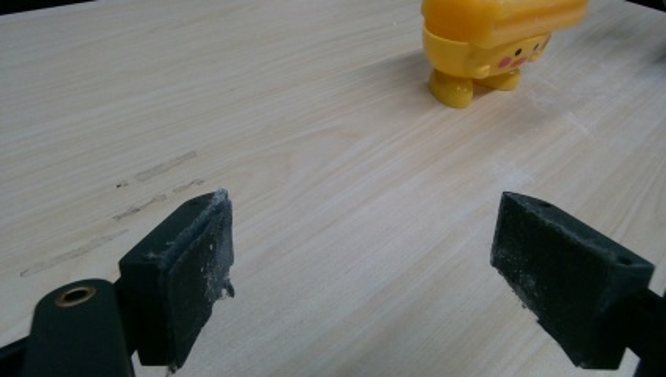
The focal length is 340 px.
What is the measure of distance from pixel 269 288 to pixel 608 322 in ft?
0.461

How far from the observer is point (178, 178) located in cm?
21.9

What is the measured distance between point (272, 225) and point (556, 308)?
151 mm

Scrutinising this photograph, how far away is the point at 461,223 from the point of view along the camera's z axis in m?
0.207

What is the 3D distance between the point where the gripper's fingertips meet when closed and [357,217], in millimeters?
94

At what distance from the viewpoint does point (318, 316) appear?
16.6 cm

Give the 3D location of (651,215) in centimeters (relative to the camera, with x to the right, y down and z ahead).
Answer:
(20.7, 1.8, 22.1)

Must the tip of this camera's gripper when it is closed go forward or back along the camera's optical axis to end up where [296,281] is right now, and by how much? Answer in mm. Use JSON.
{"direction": "forward", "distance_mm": 63}

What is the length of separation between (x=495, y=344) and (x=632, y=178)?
18.0 centimetres

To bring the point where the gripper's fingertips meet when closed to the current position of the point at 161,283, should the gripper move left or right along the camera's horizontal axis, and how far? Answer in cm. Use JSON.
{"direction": "left", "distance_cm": 4.2}

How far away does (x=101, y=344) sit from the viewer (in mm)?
51

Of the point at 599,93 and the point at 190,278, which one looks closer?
the point at 190,278

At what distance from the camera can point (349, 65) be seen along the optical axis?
0.324m

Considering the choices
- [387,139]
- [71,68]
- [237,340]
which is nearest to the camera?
[237,340]

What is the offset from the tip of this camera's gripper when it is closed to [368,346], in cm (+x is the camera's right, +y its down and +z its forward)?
(0.7, 6.6, 4.4)

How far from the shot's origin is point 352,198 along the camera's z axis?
0.216 m

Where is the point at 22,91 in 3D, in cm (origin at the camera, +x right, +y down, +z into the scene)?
(-24.6, -7.7, 26.9)

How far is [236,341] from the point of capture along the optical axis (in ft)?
0.511

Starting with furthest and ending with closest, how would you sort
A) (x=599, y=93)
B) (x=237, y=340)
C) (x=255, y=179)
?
(x=599, y=93) > (x=255, y=179) > (x=237, y=340)

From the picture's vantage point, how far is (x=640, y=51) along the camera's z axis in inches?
15.12

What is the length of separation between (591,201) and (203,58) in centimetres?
33.5

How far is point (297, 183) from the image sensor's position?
22.2 centimetres

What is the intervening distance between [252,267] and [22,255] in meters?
0.120

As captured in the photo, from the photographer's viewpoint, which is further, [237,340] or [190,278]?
[237,340]

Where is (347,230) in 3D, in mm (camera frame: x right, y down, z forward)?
(9, 24, 200)

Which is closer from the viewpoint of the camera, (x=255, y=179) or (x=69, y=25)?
(x=255, y=179)

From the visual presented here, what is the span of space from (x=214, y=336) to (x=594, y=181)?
0.866ft
